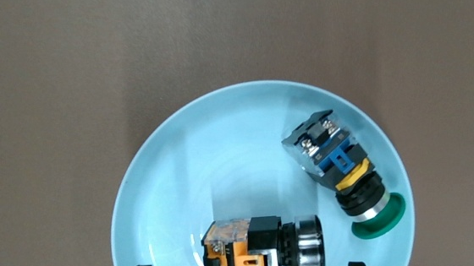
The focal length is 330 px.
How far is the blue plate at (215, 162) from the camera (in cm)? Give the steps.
Actual size ~ 17.9 cm
Edge pixels: (113, 213), (413, 213)
Size in the image = 413 - 113 = 300 px
Distance from the camera = focal length * actual size / size in the image = 330 * 17.9 / 300 = 19.7 cm
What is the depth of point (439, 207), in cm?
23.3
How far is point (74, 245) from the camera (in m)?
0.199
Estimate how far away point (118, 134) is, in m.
0.198
